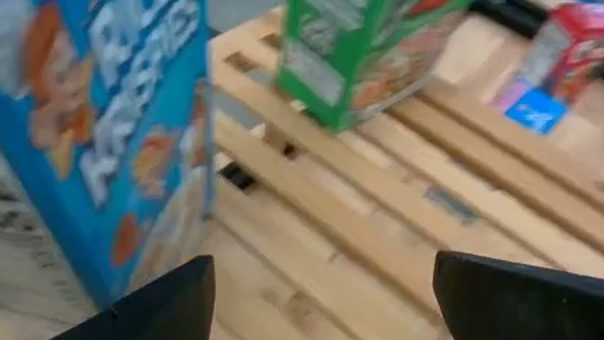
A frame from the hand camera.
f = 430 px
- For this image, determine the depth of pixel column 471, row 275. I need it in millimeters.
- Pixel column 471, row 275 sits about 89 millimeters away.
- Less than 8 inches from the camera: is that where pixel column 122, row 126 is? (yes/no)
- yes
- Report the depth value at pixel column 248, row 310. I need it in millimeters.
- Depth: 143 millimeters.
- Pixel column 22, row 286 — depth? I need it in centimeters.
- It's about 10.1 centimeters away.
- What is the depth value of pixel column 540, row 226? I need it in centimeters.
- I'd say 19.1 centimeters.
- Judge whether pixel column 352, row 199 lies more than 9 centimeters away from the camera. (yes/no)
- yes
